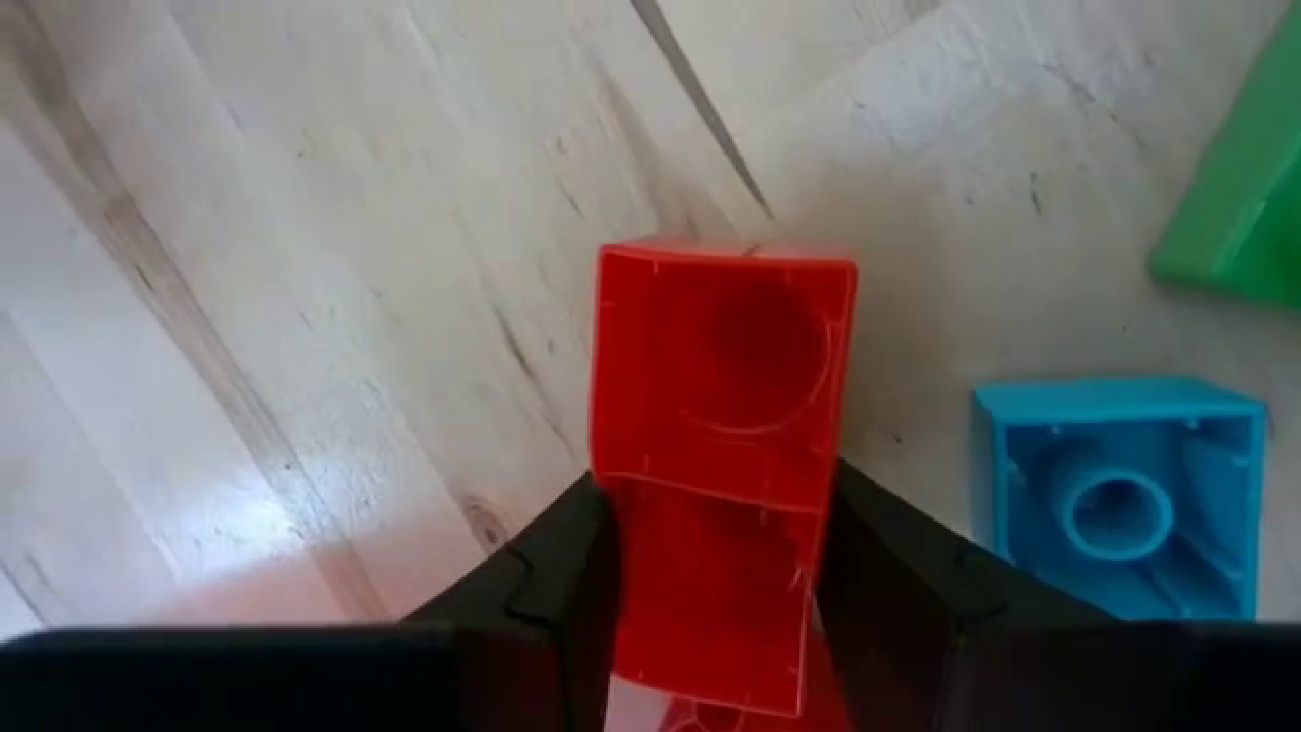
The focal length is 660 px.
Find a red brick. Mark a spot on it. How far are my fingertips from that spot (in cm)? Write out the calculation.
Where the fingertips would meet: pixel (717, 487), depth: about 11.0 cm
Red brick: pixel (722, 436), depth: about 8.5 cm
Ahead = object depth - fingertip depth = 8.5 - 11.0 = -2.5 cm
Right of the fingertips: about -0.2 cm
Down from the fingertips: about -1.1 cm
Distance = sqrt(ahead^2 + right^2 + down^2) = sqrt((-2.5)^2 + (-0.2)^2 + (-1.1)^2) = 2.7 cm
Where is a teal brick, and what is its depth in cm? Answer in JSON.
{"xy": [1117, 495], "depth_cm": 9.1}
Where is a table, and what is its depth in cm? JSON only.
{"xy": [307, 306], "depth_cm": 13.9}
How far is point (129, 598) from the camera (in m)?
0.172
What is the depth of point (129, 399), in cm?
15.8
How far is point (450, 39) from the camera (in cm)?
12.0
